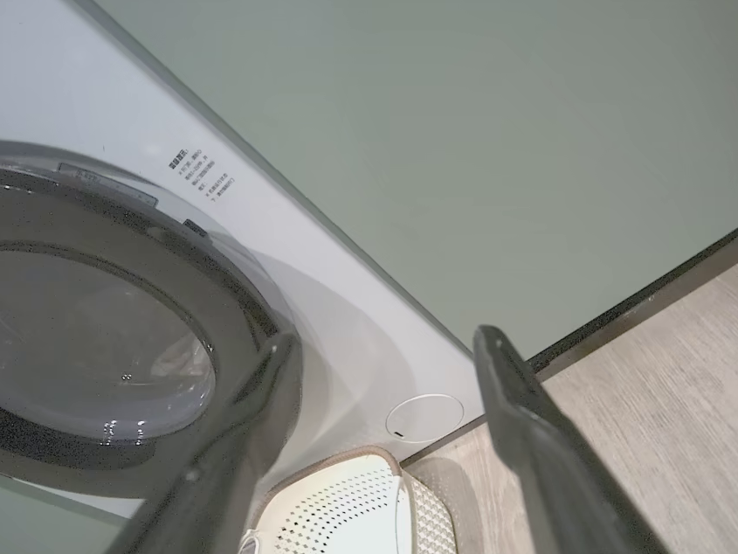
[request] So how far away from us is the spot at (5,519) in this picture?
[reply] 653 millimetres
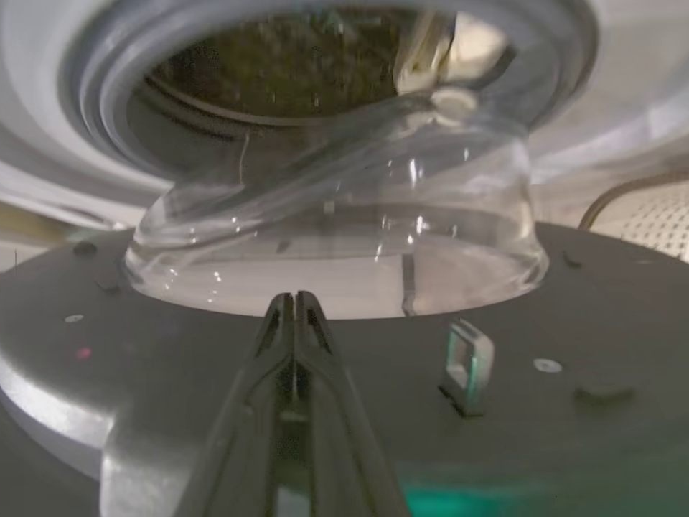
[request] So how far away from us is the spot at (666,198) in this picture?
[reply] 407 millimetres
